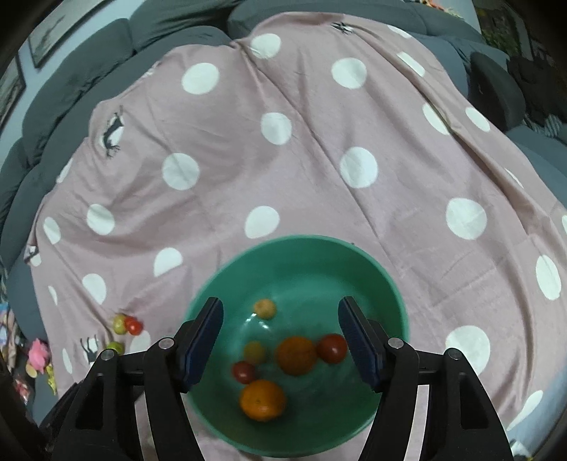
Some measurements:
Query: Does the spot at [410, 305] lie farther from the camera than the spot at [246, 243]? Yes or no?
Result: No
Query: The spot at [170, 116] vs the spot at [464, 210], which is nearer the lens?
Result: The spot at [464, 210]
Query: Estimate how far the spot at [410, 305] lies from the spot at [464, 210] in the physical scene.
Result: 0.166 m
Query: Please compare the spot at [281, 76] and the spot at [325, 242] and say which is nearer to the camera.
Result: The spot at [325, 242]
